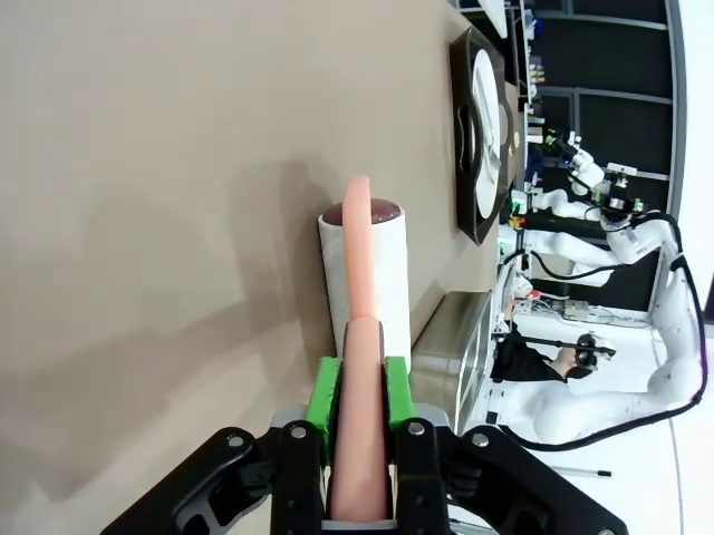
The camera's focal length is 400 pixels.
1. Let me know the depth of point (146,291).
Roughly 0.122 m
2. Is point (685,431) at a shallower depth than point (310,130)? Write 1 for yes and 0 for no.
0
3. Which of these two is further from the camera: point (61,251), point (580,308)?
Point (580,308)
